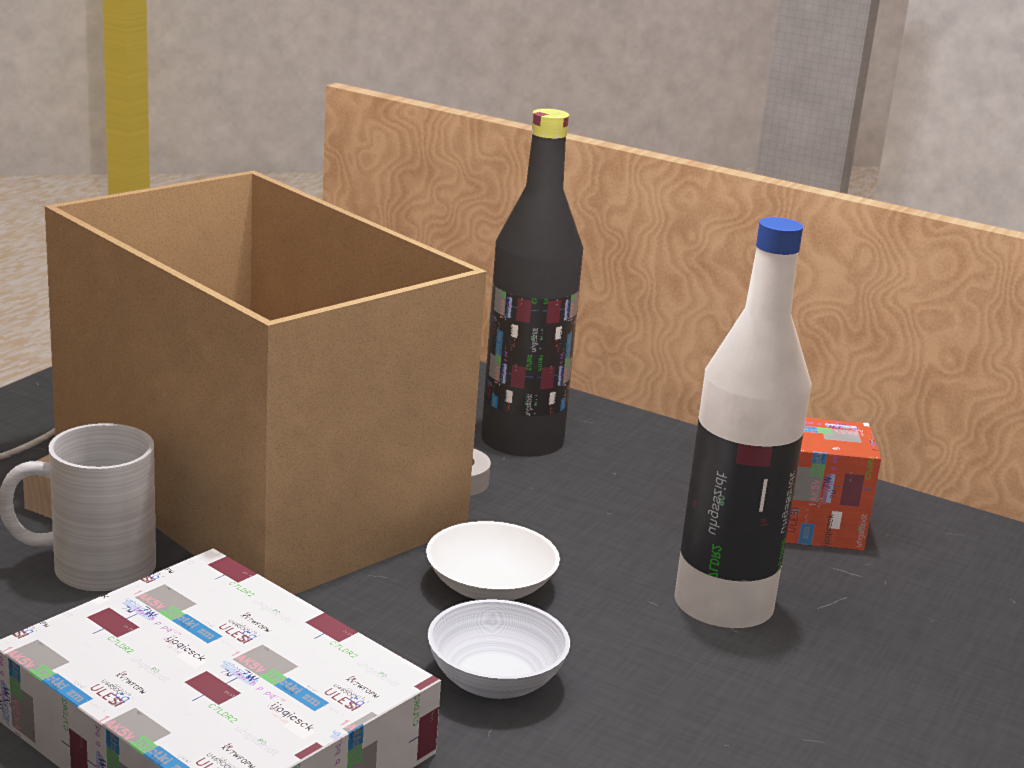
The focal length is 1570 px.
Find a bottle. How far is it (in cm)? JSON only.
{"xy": [747, 448], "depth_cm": 110.5}
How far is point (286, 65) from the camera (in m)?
4.667
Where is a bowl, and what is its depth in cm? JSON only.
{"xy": [498, 647], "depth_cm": 110.4}
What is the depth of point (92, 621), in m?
1.007
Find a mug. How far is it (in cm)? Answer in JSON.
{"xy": [94, 506], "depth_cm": 111.6}
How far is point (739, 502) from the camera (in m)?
1.122
